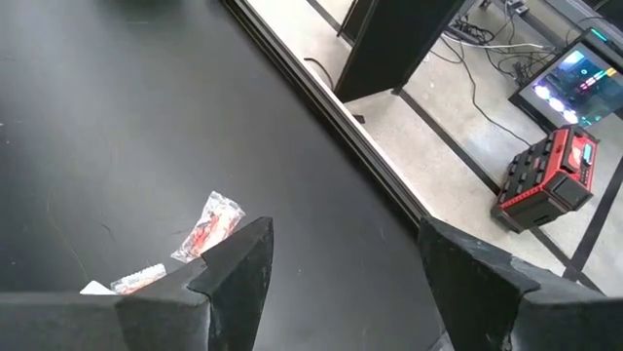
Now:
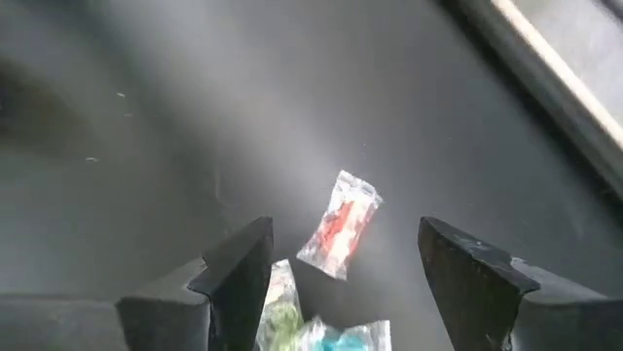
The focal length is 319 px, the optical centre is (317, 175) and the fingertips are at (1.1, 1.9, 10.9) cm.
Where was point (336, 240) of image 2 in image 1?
[206, 242]
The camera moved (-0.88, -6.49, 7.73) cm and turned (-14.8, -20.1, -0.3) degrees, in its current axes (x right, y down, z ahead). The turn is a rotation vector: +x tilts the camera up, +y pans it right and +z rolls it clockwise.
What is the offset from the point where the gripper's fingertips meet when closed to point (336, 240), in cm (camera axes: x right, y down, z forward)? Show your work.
In image 1: (206, 242)
Lens distortion: small
Corrected for the turn = (206, 242) rotated by (14.8, 20.1, 0.3) degrees = (323, 156)
Parallax in y = 156 - 240 = -84 px
Pixels from centre = 156 - 175 = -19 px
Depth = (focal length × move down - pixels from centre × move ahead) / parallax = (319 × (-6.49) - (-19) × 7.73) / (-84) = (-2070.31 - (-146.87)) / (-84) = -1923.44 / (-84) = 22.9 cm
Right of the camera = (x - centre x) × depth / focal length = (336 - 317) × 22.9 / 319 = 1.4 cm
Down from the camera = (y - centre y) × depth / focal length = (240 - 175) × 22.9 / 319 = 4.7 cm
From the fingertips = (right, down, depth) - fingertips = (1.4, 4.7, 22.9) - (1.1, 1.9, 10.9) = (0.3, 2.8, 12.0) cm
Between the fingers? no
